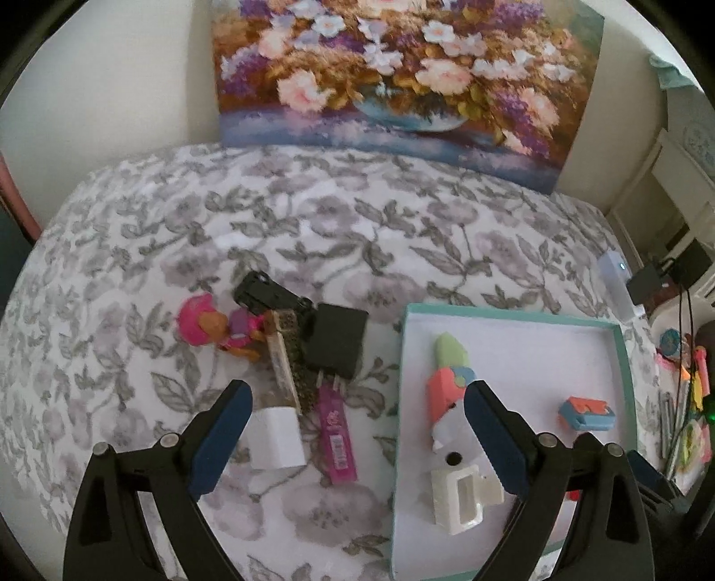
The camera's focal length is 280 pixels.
camera depth of the spot at pixel <212, 393> ... 20 centimeters
dist the spot at pixel <374, 514> to the spot at pixel <129, 359> ... 27 centimeters
depth reading for the spot at pixel <374, 514> ... 16 centimeters
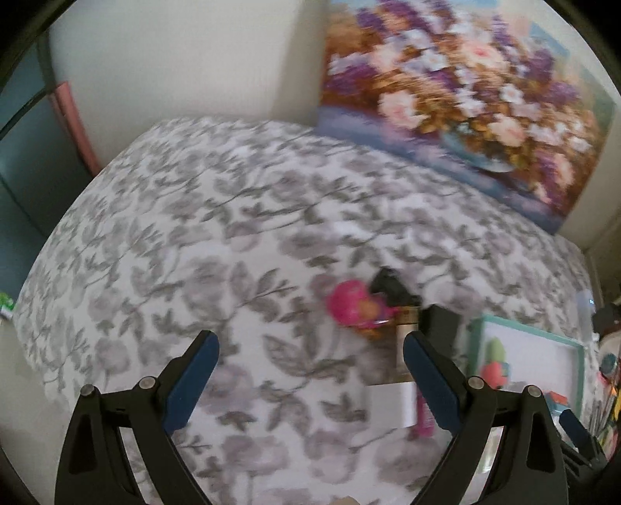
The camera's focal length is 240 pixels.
camera depth of the spot at pixel <420, 115> ... 32 centimeters
dist the spot at pixel <446, 267> to the spot at pixel <467, 155> ... 24 centimeters
depth reading for the spot at pixel <467, 155> ... 33 centimeters
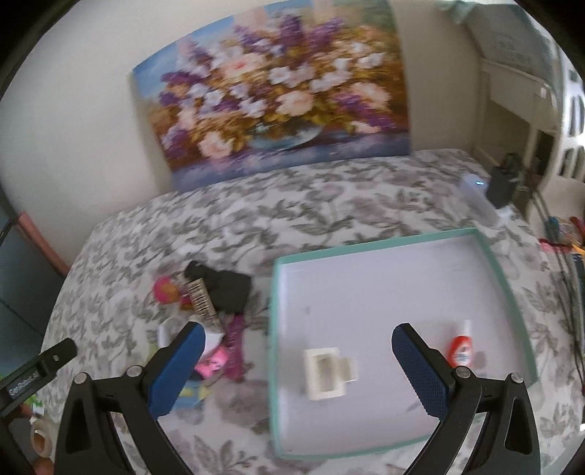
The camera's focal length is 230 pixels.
camera depth of the spot at pixel <238, 126> ... 41 centimeters
dist the spot at pixel <384, 84> to the spot at pixel <223, 216> ... 42 centimeters
depth reading for the spot at pixel <243, 407> ... 20 centimeters
